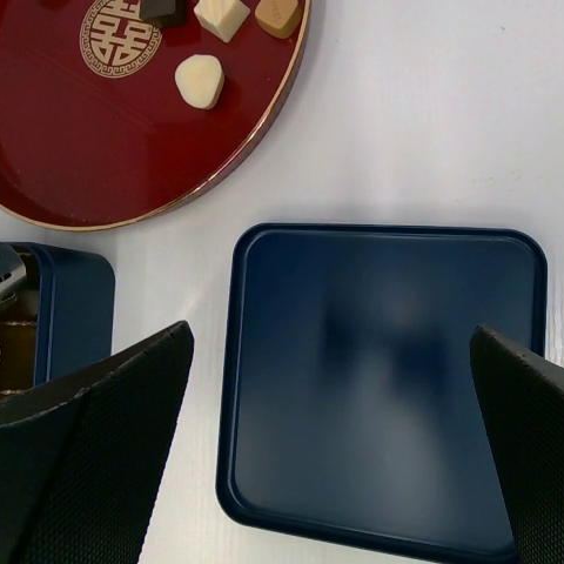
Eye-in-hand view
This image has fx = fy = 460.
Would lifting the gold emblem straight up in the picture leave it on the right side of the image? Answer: no
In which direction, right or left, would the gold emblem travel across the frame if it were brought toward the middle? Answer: right
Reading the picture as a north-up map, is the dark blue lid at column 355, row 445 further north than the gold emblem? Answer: no
